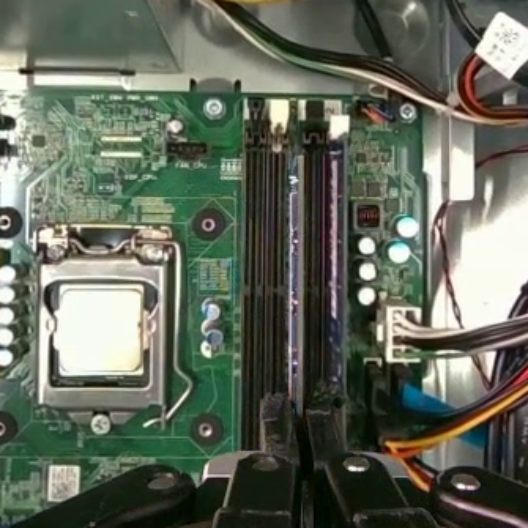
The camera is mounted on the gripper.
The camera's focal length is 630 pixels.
[request] Hit the CPU socket from its left side, as seen in the image: would it move toward the picture's middle?
[reply] Yes.
[request] Which image half, left or right, should the arm drop a lid in so it shares a side with the part of the motherboard at (54, 290)?
[reply] Left.
[request] If you guide a person sharing the camera's view toward the motherboard at (54, 290) by clock directions, with 12 straight ahead, is it closer to 9 o'clock or 3 o'clock?
[reply] 9 o'clock.
[request] Suppose the arm on whichever side of the frame is closer handles the CPU socket. Is that the right-side arm?
[reply] No.
